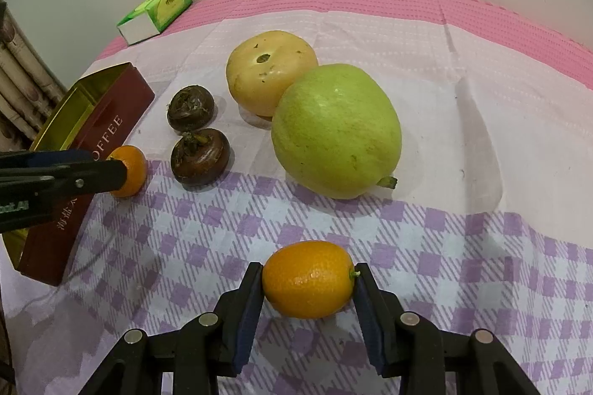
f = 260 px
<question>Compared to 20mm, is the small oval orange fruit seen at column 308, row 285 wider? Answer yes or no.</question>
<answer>yes</answer>
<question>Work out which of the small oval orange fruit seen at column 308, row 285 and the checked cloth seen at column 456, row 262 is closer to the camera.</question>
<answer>the small oval orange fruit</answer>
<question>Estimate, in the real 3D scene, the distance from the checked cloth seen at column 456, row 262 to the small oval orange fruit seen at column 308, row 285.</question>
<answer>roughly 8.3cm</answer>
